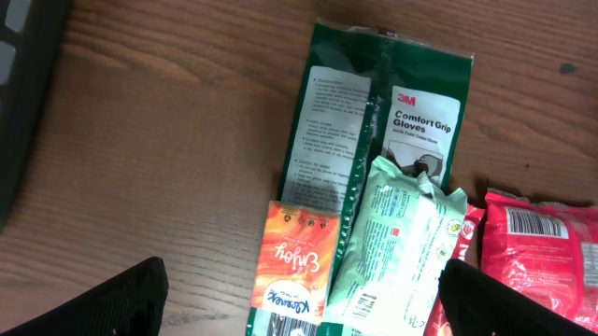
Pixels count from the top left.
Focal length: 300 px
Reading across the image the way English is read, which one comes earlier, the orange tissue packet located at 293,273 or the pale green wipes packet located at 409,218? the orange tissue packet
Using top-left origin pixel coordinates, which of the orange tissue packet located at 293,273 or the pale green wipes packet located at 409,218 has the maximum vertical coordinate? the orange tissue packet
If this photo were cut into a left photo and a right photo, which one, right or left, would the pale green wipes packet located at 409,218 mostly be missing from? left
